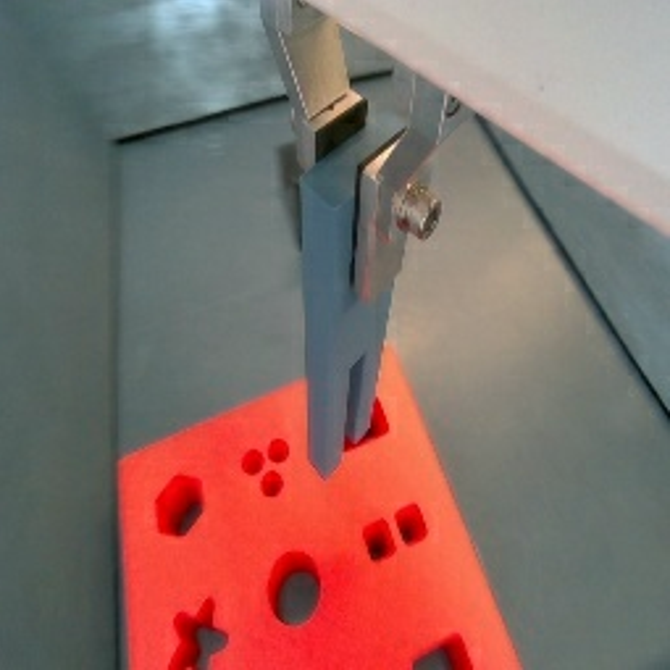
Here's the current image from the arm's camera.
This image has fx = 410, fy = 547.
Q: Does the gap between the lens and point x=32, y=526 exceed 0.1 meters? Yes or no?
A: yes
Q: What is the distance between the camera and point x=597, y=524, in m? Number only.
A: 0.340
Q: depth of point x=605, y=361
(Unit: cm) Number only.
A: 40.8
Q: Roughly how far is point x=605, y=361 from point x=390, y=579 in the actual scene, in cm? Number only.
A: 28.5
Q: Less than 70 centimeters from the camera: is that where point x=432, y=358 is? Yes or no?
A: yes
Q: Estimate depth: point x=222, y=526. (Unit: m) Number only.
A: 0.290
